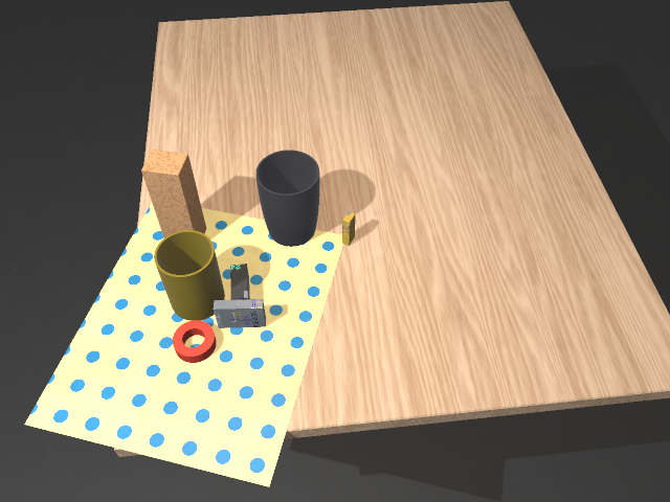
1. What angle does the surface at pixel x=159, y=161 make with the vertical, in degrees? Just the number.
90
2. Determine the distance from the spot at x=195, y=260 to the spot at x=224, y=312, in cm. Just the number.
10.6
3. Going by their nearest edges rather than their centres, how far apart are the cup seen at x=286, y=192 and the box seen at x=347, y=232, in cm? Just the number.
4.3
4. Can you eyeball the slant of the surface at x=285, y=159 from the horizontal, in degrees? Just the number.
90
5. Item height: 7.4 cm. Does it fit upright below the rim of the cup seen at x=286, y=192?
yes
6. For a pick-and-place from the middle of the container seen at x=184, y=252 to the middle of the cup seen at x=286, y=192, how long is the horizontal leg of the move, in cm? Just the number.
19.7
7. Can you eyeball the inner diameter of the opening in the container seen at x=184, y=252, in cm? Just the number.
7.6
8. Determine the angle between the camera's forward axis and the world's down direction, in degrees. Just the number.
38
